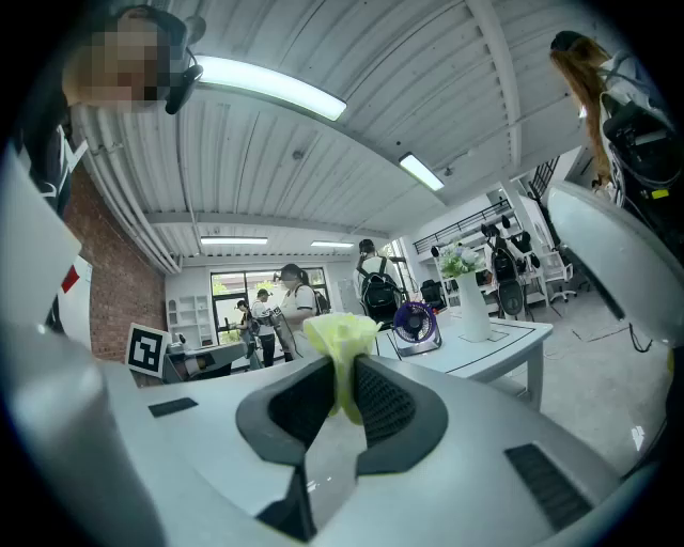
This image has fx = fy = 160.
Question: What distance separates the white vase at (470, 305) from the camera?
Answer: 45cm

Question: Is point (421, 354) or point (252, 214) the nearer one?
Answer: point (421, 354)

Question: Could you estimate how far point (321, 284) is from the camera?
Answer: 517cm

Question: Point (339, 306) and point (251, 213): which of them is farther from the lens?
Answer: point (339, 306)

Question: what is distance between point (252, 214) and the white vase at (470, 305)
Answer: 316cm

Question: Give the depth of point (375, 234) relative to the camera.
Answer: 450cm

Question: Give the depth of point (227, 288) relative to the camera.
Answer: 372cm

